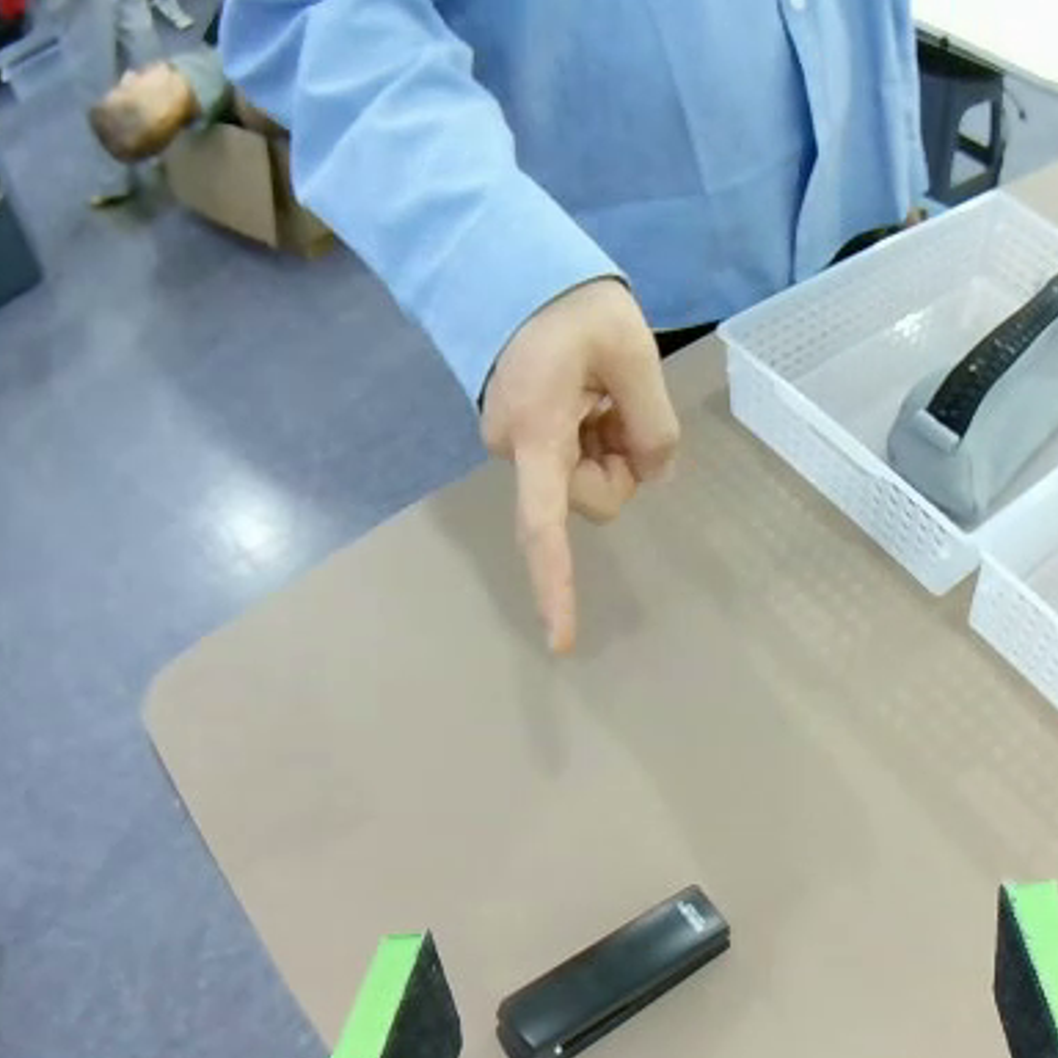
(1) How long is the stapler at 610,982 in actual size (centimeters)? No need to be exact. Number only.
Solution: 12
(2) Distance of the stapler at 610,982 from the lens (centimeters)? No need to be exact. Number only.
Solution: 43
